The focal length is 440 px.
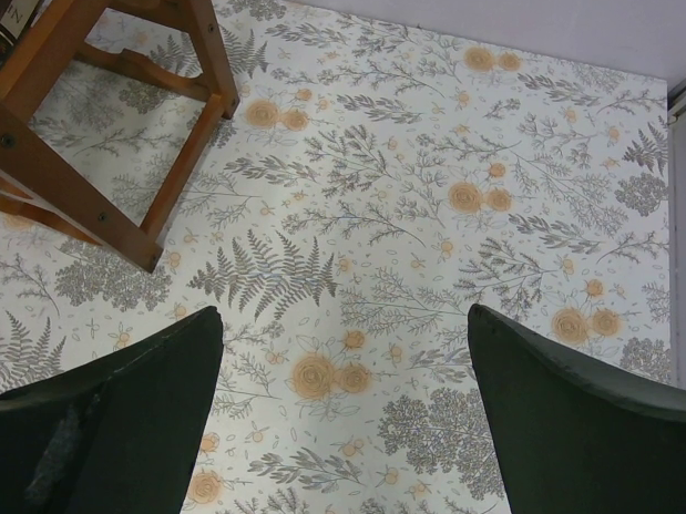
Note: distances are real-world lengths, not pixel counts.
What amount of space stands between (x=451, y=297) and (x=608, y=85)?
36.8 cm

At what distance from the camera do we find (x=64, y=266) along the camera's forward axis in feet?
1.514

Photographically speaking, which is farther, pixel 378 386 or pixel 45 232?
pixel 45 232

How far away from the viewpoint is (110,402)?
0.080m

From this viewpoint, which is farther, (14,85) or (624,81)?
(624,81)

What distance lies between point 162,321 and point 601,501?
442 mm

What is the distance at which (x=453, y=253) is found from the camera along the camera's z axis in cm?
48.4

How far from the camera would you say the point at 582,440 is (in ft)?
0.250

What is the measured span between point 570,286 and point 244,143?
0.407m

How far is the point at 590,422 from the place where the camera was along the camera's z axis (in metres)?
0.074

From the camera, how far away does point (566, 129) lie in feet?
1.773

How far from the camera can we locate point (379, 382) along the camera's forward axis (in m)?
0.438

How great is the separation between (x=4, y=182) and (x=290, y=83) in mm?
324

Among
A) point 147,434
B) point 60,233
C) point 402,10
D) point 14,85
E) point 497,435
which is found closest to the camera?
point 147,434

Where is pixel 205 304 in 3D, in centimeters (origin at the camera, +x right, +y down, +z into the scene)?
(-14.4, 5.0, 45.6)

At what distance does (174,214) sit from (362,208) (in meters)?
0.210

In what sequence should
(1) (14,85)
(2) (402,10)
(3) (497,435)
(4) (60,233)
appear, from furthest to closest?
1. (2) (402,10)
2. (4) (60,233)
3. (1) (14,85)
4. (3) (497,435)

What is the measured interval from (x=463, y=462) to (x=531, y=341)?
36.9cm

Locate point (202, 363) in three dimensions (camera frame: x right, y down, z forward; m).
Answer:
(-0.042, 0.032, 0.129)

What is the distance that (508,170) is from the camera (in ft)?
1.702

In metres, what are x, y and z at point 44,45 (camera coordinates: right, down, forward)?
(-0.170, -0.121, 0.249)

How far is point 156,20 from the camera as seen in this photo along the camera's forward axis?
414mm

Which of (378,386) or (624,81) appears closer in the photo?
(378,386)
